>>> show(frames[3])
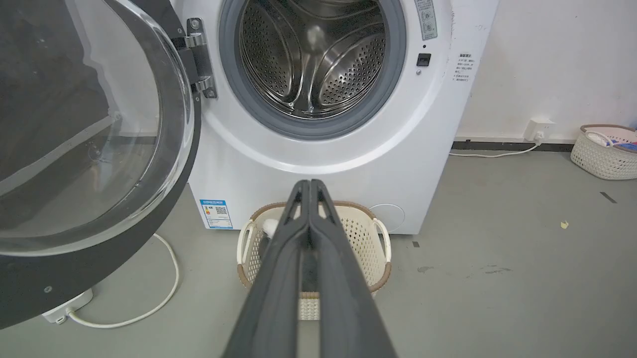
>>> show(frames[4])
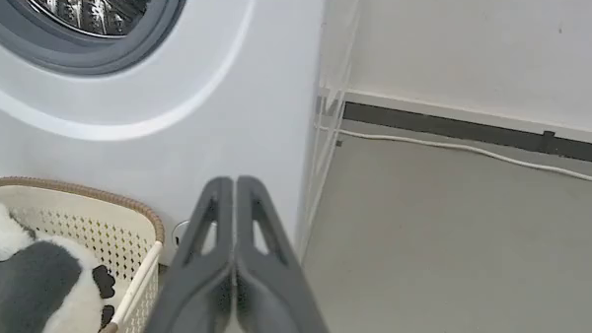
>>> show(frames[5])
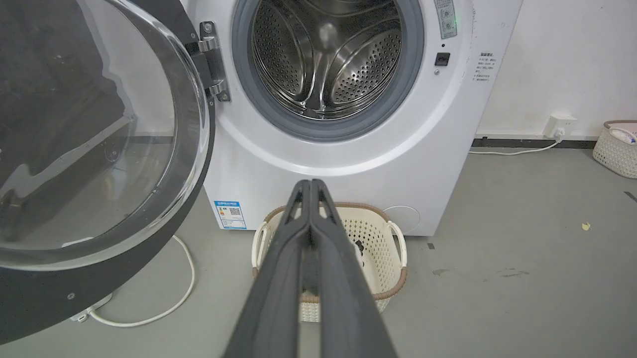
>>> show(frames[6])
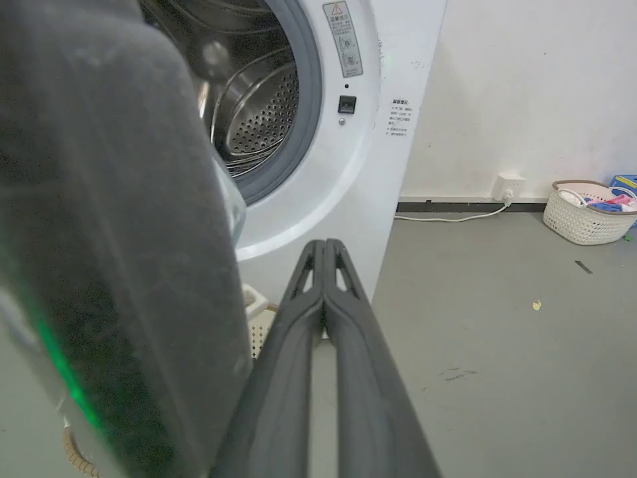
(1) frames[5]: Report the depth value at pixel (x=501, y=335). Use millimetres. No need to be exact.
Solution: About 486 millimetres
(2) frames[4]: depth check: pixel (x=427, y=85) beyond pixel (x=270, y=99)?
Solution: Yes
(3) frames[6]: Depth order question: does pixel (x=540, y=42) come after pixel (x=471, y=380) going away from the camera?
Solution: Yes
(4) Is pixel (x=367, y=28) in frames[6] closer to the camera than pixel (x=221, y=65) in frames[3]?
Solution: Yes
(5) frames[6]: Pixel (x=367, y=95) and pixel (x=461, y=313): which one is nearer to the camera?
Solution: Pixel (x=367, y=95)
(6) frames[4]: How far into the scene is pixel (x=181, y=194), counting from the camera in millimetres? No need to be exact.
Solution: About 586 millimetres
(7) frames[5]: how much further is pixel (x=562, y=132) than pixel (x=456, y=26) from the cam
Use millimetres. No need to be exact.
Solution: About 571 millimetres
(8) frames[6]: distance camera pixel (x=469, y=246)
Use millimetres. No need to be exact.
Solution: About 1016 millimetres
